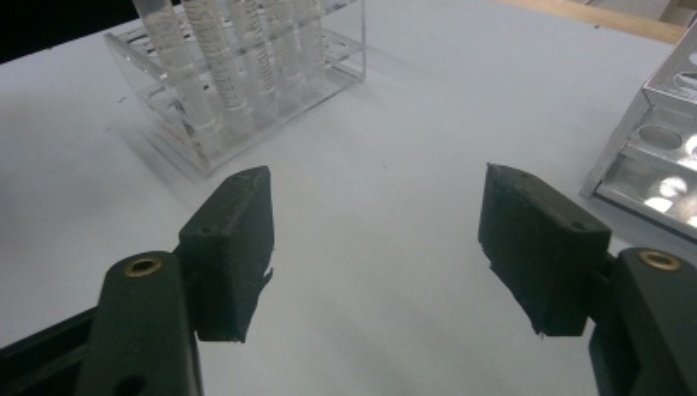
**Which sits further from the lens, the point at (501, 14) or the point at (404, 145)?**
Of the point at (404, 145) and the point at (501, 14), the camera is farther from the point at (501, 14).

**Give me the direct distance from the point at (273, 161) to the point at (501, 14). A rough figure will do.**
Taking depth into account, the point at (273, 161) and the point at (501, 14) are 298 mm apart.

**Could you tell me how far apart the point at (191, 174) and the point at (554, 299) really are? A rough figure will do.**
Going straight from the point at (191, 174) to the point at (554, 299) covers 228 mm.

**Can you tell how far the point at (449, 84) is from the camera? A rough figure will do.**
The distance between the lens and the point at (449, 84) is 302 mm.

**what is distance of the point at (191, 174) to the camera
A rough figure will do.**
The camera sees the point at (191, 174) at a depth of 246 mm.

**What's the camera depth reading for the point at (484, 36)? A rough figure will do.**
The point at (484, 36) has a depth from the camera of 352 mm.

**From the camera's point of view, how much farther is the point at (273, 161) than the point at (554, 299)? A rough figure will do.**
The camera's distance to the point at (273, 161) is greater than its distance to the point at (554, 299) by 176 mm.

